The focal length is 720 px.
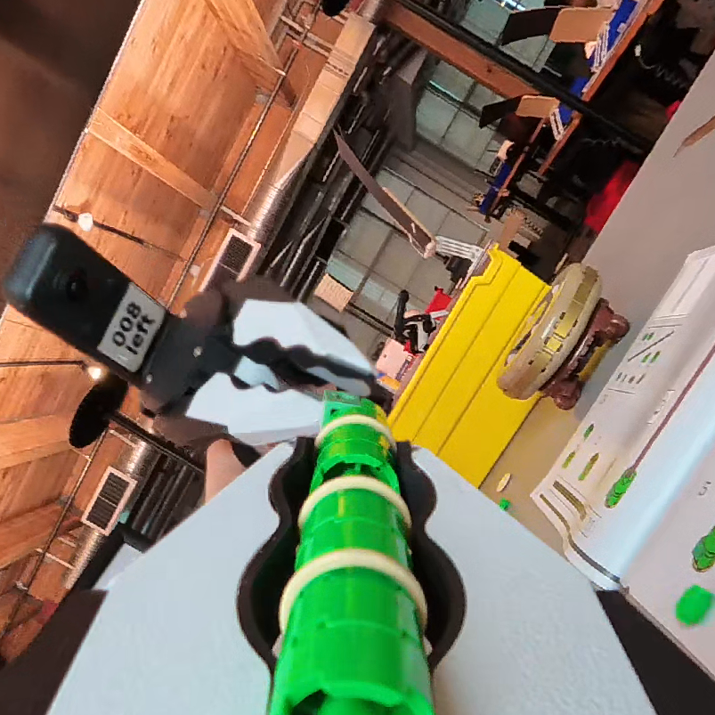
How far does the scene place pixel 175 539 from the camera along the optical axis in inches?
3.97

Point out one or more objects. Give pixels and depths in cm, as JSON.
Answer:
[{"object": "green stalk", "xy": [351, 585], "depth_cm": 7.7}]

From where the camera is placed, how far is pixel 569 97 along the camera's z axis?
334.2 cm

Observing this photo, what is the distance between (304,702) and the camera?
0.066 metres

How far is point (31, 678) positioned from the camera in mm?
75

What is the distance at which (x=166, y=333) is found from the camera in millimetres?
403

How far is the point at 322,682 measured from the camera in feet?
0.205
